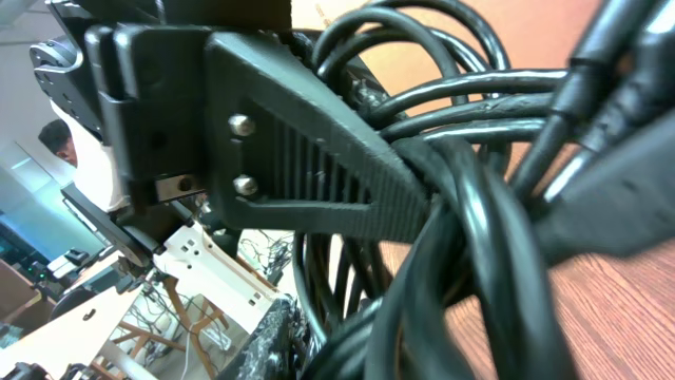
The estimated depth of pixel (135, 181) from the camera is 0.112 metres.
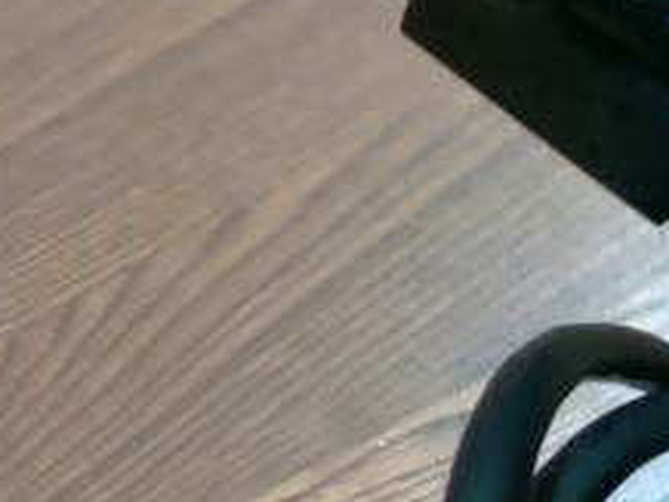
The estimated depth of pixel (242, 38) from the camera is 0.475 metres.
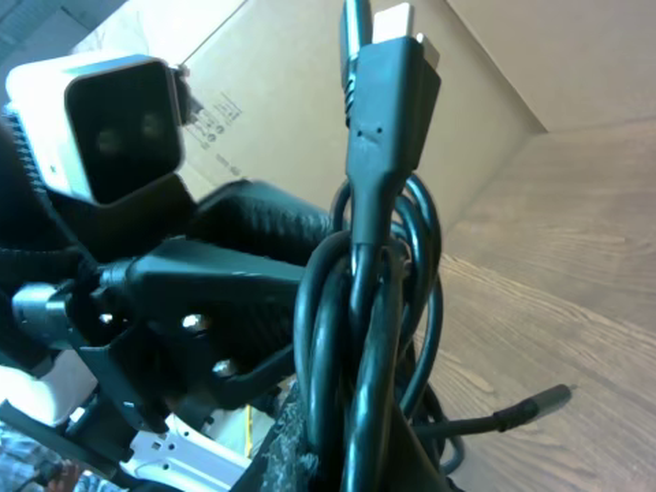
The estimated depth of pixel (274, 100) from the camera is 0.937 metres.
